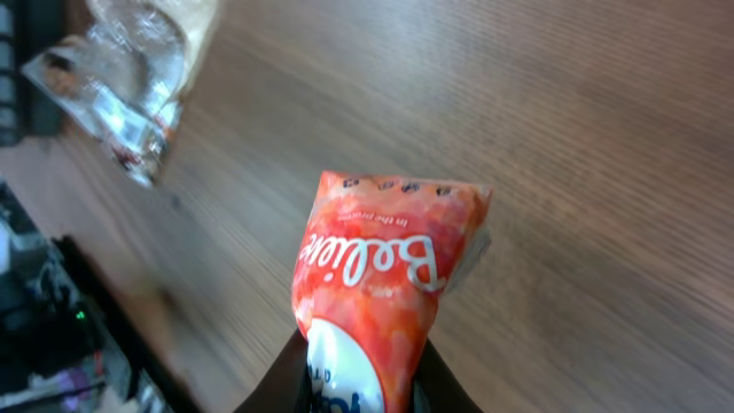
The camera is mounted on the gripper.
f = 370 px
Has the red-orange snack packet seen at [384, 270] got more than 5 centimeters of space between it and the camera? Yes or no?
yes

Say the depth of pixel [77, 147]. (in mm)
441 millimeters

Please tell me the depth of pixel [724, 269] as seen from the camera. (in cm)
13.8 centimeters

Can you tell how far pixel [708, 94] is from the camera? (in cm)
13.3 centimeters

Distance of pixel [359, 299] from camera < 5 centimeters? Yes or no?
no

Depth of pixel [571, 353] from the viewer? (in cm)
17.1 centimeters

